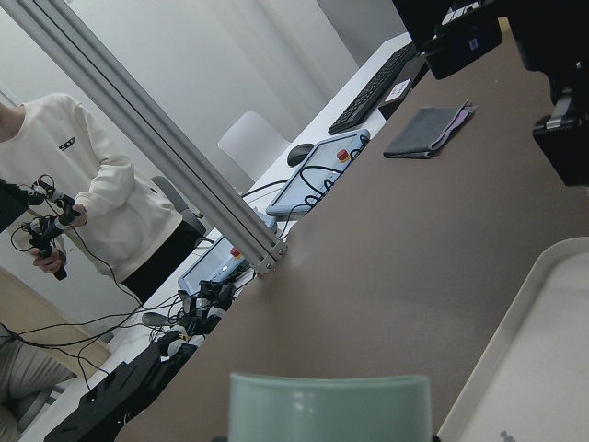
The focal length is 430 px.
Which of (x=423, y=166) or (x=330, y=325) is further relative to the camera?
(x=423, y=166)

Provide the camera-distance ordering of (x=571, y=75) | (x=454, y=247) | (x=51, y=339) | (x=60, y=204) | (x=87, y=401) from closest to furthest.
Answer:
(x=571, y=75)
(x=454, y=247)
(x=87, y=401)
(x=51, y=339)
(x=60, y=204)

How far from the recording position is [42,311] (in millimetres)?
1177

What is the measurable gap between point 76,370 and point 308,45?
224.4 cm

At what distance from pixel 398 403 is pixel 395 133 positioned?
2.550ft

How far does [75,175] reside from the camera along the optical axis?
4.584 feet

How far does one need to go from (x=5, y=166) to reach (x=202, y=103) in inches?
59.17

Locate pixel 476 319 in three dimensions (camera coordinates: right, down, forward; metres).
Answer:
(0.176, 0.094, 0.415)

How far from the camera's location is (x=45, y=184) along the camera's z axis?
1212 mm

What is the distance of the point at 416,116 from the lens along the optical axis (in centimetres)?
80.9

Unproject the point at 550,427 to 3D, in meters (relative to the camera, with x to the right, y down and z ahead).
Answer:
(0.185, 0.147, 0.307)

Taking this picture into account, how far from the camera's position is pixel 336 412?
0.365ft

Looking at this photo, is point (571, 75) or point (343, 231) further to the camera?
point (343, 231)

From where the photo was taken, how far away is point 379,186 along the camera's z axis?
72.8 cm

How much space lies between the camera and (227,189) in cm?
70.8

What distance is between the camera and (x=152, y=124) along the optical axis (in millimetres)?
641

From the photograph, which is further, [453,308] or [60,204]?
[60,204]

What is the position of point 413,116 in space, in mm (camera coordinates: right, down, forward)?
(226, -204, 815)

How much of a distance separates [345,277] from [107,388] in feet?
1.648

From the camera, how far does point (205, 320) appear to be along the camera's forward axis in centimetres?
93.2

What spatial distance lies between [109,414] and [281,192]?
2.305ft

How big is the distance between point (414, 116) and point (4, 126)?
1.198 m

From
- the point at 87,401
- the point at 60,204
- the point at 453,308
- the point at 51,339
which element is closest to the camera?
the point at 453,308
